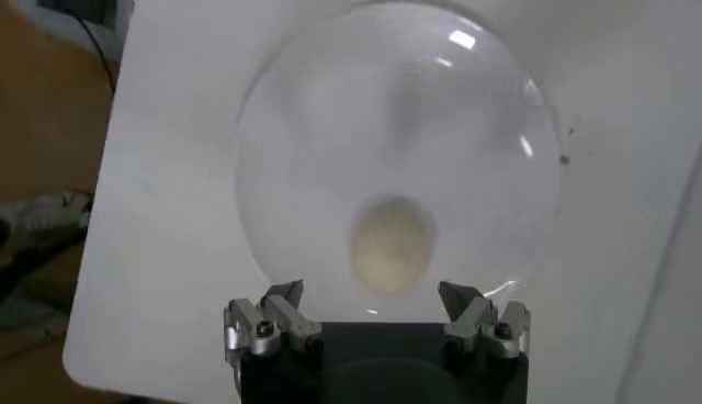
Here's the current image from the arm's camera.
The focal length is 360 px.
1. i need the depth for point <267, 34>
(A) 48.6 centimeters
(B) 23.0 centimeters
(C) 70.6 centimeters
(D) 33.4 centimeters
D
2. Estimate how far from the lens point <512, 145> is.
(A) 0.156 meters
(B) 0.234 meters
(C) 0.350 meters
C
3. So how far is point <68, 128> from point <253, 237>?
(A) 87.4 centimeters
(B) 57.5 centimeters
A
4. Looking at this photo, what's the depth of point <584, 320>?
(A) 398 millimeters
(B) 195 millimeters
A
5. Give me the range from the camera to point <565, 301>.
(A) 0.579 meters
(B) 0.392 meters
B
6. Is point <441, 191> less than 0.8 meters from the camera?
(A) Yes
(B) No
A
